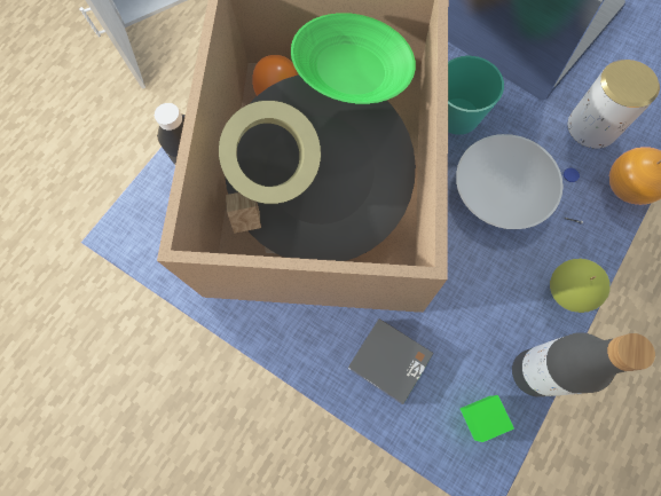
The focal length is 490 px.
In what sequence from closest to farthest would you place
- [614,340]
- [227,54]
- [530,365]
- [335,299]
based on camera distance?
[614,340] → [530,365] → [335,299] → [227,54]

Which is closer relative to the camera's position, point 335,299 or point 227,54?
point 335,299

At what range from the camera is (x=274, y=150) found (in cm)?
63.6

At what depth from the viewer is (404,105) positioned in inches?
29.62

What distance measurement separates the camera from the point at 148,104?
1835 mm

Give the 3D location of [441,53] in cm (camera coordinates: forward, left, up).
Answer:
(57.9, -13.2, 23.1)

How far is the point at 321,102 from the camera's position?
63.1 cm

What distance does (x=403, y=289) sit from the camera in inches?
21.30

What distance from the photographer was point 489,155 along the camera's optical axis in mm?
710

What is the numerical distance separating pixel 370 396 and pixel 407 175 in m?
0.288

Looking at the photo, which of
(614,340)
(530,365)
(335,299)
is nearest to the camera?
(614,340)

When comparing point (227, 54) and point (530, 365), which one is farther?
point (227, 54)

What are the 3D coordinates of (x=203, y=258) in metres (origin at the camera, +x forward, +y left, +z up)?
(0.508, 0.132, -0.011)

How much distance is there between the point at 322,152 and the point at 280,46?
0.224 m

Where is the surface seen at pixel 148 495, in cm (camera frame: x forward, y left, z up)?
(140.6, 52.7, -71.5)

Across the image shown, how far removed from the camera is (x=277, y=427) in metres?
1.451

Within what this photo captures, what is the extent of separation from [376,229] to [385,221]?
0.62 inches

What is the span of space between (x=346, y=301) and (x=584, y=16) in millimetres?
437

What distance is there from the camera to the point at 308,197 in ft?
2.095

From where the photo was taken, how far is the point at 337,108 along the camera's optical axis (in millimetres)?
633

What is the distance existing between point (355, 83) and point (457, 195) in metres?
0.220

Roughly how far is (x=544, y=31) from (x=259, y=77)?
15.16 inches

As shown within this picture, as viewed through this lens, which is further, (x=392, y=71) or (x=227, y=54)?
(x=227, y=54)
